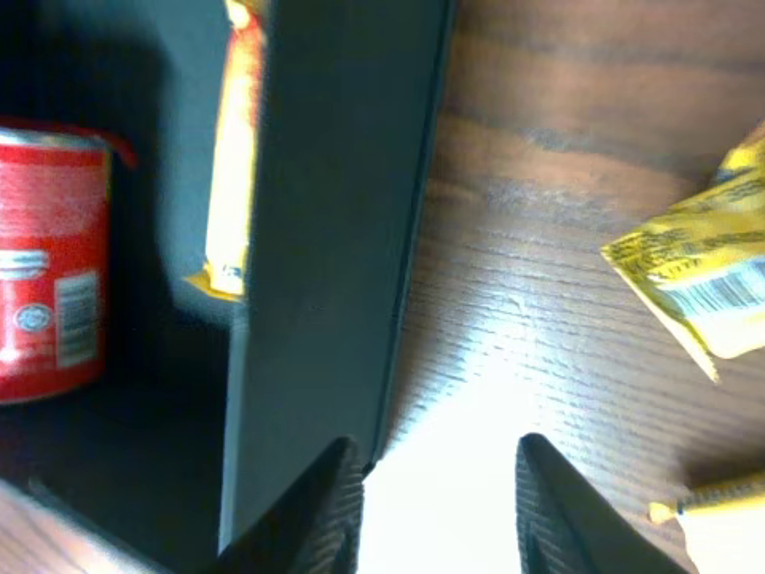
Measured from the fingertips, the red can near (16, 180) is 18.1 cm away.
